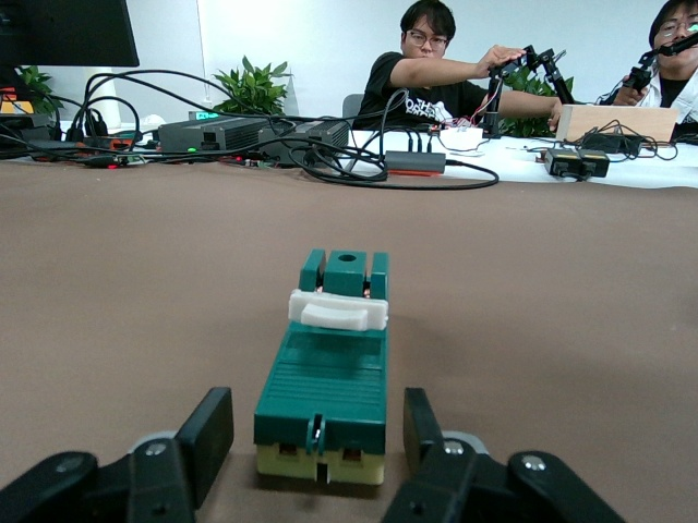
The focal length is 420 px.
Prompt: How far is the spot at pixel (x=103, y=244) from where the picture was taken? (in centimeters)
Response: 34.7 centimeters

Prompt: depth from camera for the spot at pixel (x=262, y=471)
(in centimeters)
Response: 14.4 centimeters

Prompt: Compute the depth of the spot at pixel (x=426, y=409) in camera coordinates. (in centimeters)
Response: 13.8 centimeters

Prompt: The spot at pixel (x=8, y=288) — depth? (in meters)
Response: 0.273 meters

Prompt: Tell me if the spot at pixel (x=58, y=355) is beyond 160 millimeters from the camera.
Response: yes

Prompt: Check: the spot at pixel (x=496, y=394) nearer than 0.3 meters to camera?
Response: yes

